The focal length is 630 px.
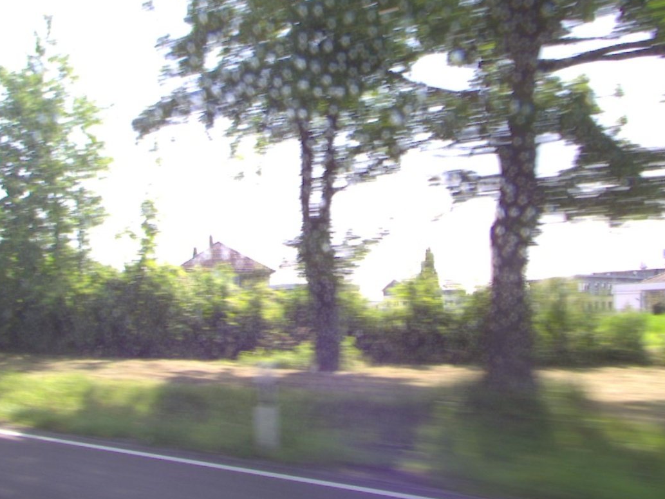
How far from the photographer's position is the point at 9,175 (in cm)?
2074

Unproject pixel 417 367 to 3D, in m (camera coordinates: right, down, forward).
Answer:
(2.49, 3.33, 18.54)

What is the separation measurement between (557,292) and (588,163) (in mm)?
12754

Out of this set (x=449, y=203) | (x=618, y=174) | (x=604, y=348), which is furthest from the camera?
(x=604, y=348)

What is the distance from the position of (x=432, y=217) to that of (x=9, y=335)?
1706cm

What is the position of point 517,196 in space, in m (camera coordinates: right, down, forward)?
(2.50, -0.68, 8.87)

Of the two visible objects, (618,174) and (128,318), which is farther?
(128,318)

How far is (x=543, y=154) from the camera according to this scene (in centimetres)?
885

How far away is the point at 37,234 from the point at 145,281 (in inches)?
165

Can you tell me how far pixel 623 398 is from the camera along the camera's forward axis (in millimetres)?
11015

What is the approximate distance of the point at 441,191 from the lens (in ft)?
31.1

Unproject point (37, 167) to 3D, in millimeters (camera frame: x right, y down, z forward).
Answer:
(-9242, -2452, 19533)

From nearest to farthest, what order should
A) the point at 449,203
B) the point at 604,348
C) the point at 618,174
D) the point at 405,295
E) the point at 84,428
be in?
the point at 618,174 → the point at 84,428 → the point at 449,203 → the point at 604,348 → the point at 405,295

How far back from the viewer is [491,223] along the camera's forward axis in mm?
9063

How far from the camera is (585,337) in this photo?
1933cm

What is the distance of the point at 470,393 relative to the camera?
28.6 ft

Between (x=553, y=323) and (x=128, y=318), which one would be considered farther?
(x=128, y=318)

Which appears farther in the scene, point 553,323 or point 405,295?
point 405,295

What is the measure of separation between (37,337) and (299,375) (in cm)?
1149

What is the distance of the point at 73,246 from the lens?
21077mm

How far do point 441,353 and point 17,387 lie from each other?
12.4 meters

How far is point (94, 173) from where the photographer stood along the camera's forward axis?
1900 cm

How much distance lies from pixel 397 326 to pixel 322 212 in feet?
18.6
